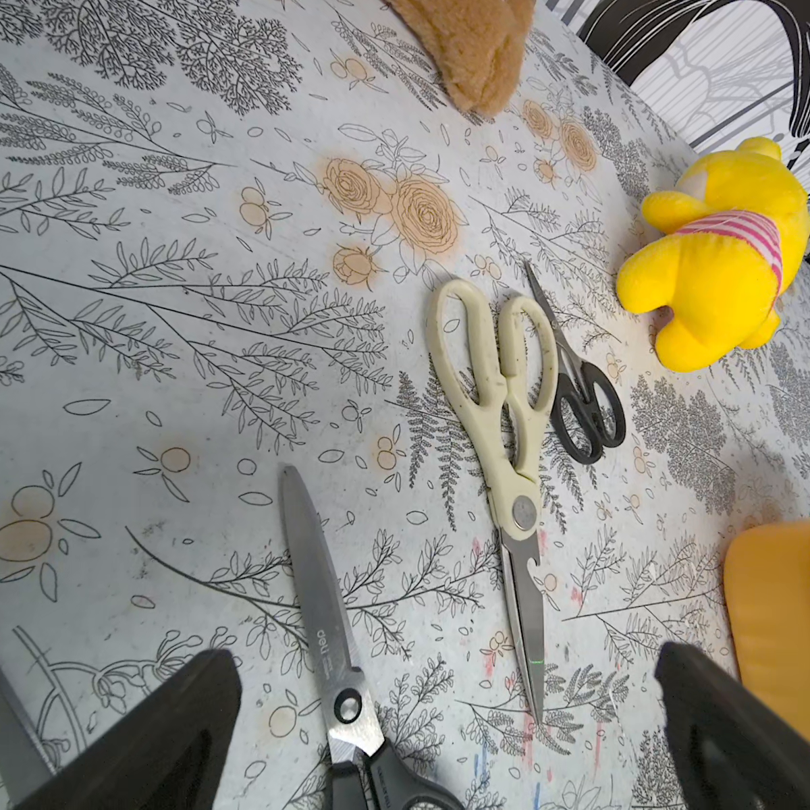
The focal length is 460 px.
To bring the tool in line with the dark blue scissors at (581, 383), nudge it right.
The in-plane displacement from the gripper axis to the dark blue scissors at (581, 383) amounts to 0.086 m right and 0.024 m down.
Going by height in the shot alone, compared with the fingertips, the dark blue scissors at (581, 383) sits higher.
